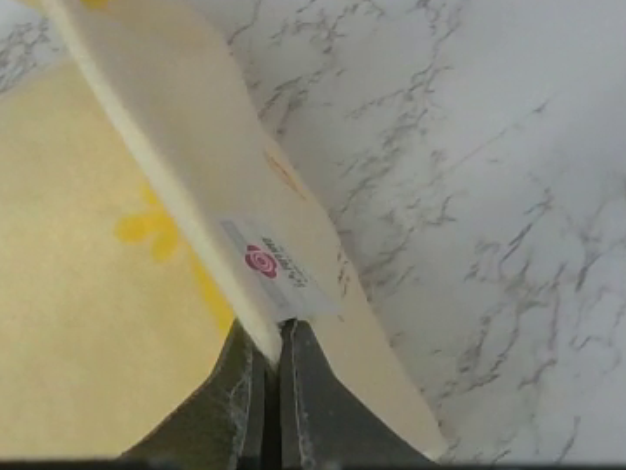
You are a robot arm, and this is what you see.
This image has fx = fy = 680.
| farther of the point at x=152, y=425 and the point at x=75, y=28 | the point at x=152, y=425 |
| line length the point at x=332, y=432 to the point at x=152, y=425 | 0.205 meters |
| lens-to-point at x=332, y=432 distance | 0.088 meters |
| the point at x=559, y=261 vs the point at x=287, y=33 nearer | the point at x=559, y=261 |
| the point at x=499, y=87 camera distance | 0.305 meters |
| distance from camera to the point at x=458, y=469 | 0.034 meters |
